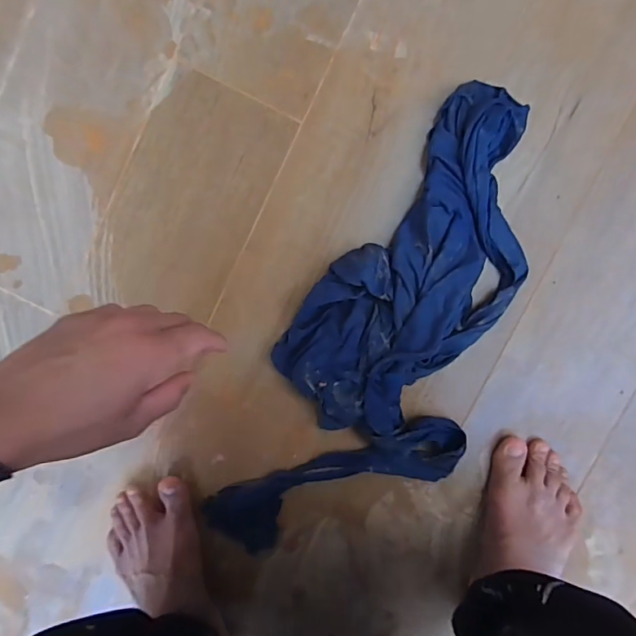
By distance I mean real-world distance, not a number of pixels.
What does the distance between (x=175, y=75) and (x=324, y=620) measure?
2.070ft

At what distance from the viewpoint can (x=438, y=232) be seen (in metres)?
0.455

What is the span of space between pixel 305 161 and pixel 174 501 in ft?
1.274

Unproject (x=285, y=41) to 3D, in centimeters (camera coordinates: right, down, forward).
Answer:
(-3.3, -28.4, 46.9)

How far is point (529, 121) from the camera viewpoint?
0.469 metres

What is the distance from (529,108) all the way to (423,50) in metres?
0.123

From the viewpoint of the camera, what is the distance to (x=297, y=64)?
47.2 cm

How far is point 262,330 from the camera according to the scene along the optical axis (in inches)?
19.51

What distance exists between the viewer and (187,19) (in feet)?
1.543

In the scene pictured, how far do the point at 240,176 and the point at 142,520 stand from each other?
0.385 metres

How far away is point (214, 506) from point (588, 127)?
1.879 ft

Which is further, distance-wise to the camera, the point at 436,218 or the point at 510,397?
the point at 510,397

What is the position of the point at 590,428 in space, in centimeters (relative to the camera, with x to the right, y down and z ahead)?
(30.0, 12.2, 50.2)

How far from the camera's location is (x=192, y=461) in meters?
0.511

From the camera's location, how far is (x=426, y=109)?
47.3cm

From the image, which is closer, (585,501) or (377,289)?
(377,289)

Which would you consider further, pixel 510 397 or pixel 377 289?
pixel 510 397

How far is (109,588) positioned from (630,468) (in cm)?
61.0

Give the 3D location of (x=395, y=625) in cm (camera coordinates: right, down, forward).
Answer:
(9.0, 35.8, 53.0)

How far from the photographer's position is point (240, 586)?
53.0 cm

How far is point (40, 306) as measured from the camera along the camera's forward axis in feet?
1.652
